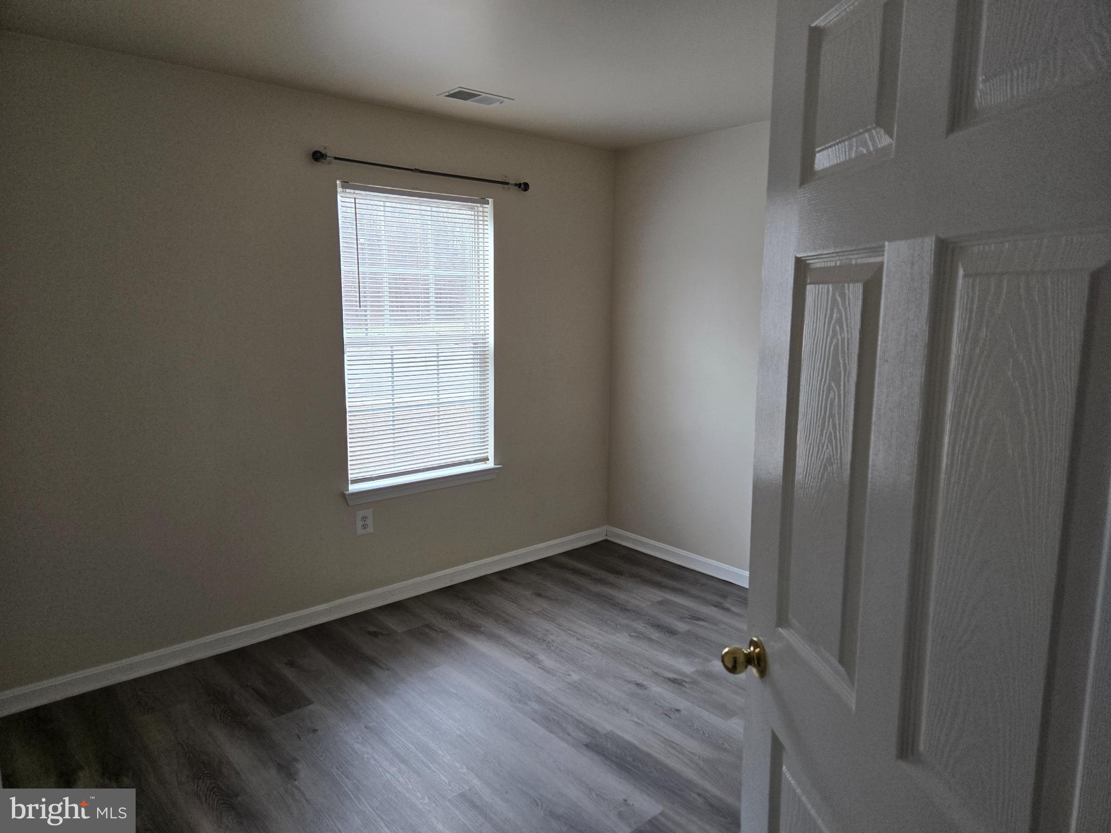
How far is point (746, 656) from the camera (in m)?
1.233
